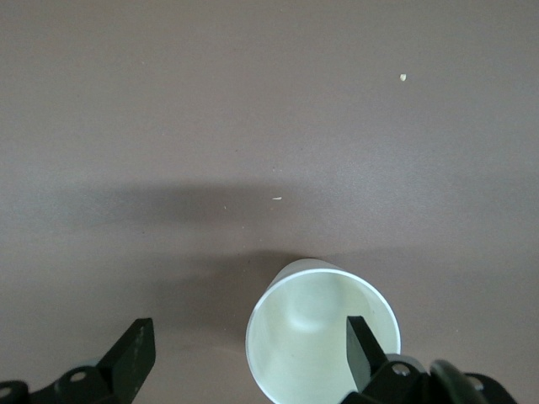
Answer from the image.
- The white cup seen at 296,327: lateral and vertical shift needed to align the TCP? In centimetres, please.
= right: 2.9 / down: 3.7
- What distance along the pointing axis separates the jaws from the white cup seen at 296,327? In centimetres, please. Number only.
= 6.4
